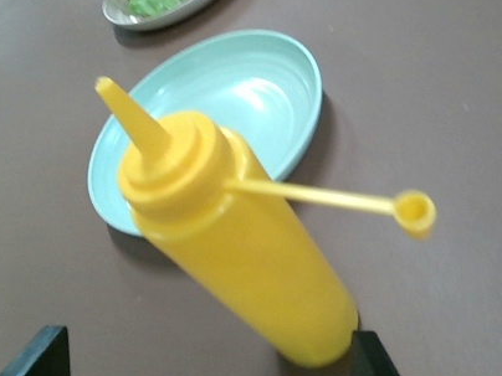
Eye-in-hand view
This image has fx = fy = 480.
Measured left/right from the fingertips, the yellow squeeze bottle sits 9 mm right.
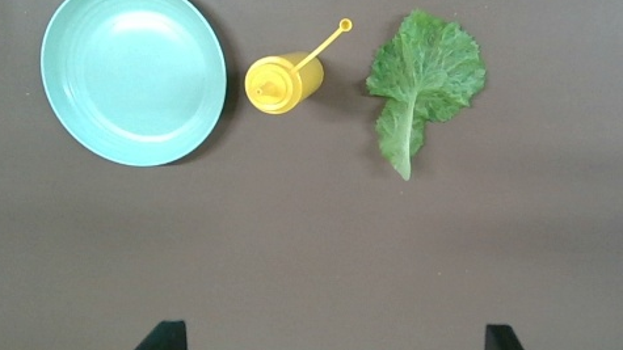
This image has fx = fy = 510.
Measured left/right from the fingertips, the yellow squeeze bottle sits 60 mm left.
